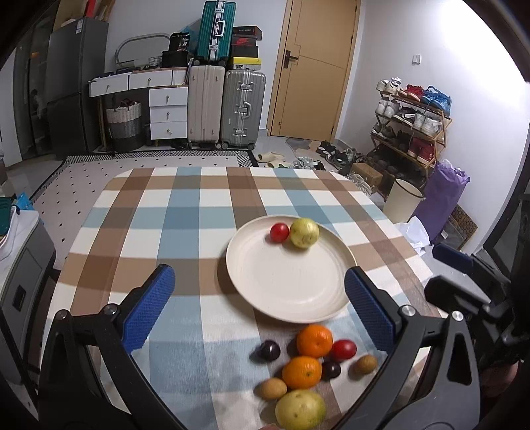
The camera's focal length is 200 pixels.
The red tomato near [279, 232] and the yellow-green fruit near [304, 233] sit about 41 millimetres from each other.
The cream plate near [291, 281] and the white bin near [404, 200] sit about 1192 millimetres from each other.
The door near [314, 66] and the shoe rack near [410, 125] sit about 1369 millimetres from each other.
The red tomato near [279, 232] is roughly 32 millimetres across.
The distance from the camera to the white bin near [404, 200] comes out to 1064 millimetres.
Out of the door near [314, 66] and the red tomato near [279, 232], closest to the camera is the red tomato.
